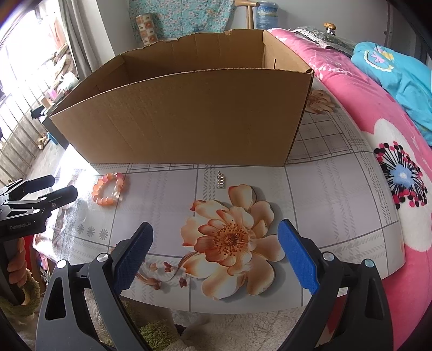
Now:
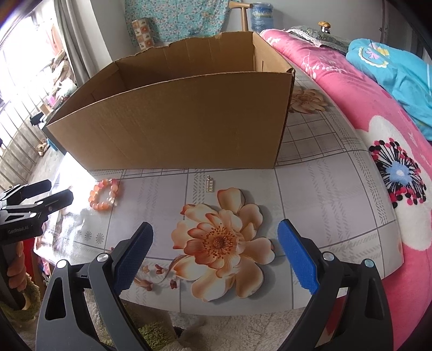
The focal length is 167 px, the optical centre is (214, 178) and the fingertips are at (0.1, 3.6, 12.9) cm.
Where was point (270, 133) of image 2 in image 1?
[285, 131]
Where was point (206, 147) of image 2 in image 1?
[219, 143]
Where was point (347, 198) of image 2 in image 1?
[354, 198]
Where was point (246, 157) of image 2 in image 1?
[258, 154]
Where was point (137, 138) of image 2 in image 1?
[147, 131]
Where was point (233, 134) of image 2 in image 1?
[248, 130]
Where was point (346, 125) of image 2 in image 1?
[353, 127]
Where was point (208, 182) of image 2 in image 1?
[219, 178]
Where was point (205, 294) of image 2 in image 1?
[215, 292]
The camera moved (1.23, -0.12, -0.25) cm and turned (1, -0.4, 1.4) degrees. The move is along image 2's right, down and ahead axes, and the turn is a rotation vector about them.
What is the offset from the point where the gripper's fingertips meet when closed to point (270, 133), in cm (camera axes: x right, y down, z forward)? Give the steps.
In image 1: (285, 131)
Lens distortion: too large to triangulate
Depth ≈ 13.2 cm
Right of the camera ≈ 4.8 cm
Down from the camera ≈ -3.8 cm
From the fingertips = (right, down, depth) - fingertips = (4.8, -3.8, 13.2) - (0.1, 3.6, 12.9) = (4.7, -7.4, 0.3) cm
Between the fingers? no
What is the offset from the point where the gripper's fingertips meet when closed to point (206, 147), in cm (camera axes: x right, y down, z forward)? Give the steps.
In image 1: (219, 143)
Lens distortion: small
Corrected for the turn = (219, 143) rotated by (-1, 0.4, -1.4) degrees = (219, 146)
Parallax in x = 219 - 206 = 13 px
Pixels from centre = 219 - 214 = 5 px
Depth = (focal length · move right - pixels from centre · move ahead) / parallax = (167 · 1.23 - 5 · (-0.25)) / 13 = (205.41 - (-1.25)) / 13 = 206.66 / 13 = 15.9 cm
Right of the camera = (x - centre x) · depth / focal length = (206 - 214) · 15.9 / 167 = -0.8 cm
Down from the camera = (y - centre y) · depth / focal length = (147 - 178) · 15.9 / 167 = -3.0 cm
From the fingertips = (right, down, depth) - fingertips = (-0.8, -3.0, 15.9) - (0.1, 3.6, 12.9) = (-0.9, -6.6, 3.0) cm
Between the fingers? no
